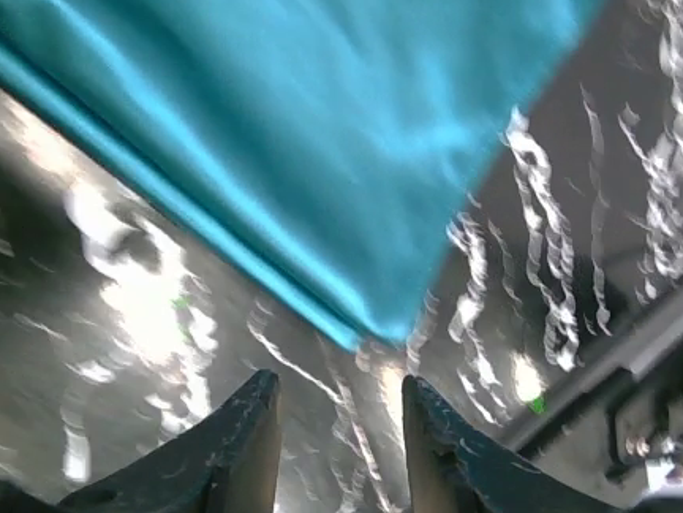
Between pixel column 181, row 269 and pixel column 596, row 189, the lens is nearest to pixel column 181, row 269.
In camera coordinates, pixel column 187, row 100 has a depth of one hundred ninety-four millimetres.
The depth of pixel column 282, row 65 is two hundred eleven millimetres.
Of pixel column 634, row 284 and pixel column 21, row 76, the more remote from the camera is pixel column 634, row 284.
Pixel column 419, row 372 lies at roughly two hundred eighty-five millimetres from the camera.
